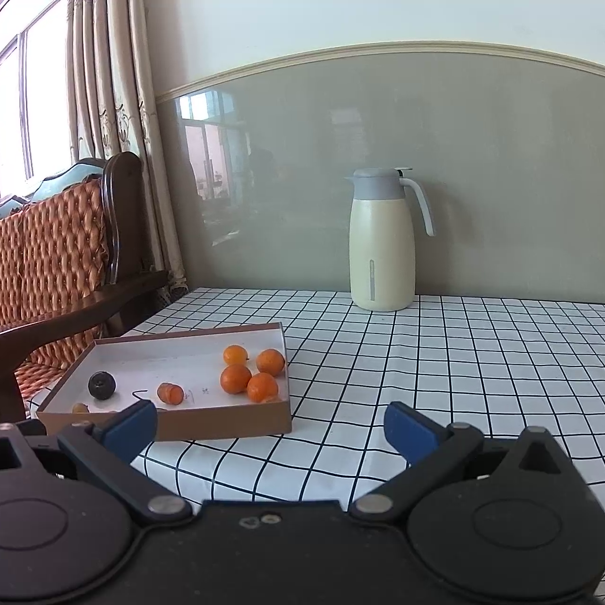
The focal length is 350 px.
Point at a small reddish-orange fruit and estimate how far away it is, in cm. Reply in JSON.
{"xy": [262, 387], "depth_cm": 43.2}
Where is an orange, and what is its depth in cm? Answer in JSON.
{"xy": [234, 378], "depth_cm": 45.0}
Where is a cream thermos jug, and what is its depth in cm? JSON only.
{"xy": [380, 242], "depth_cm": 62.0}
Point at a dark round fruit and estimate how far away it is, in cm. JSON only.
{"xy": [100, 382], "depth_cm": 47.3}
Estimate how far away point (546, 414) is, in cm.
32.4
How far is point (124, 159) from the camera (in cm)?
79.4
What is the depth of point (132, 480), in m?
0.062
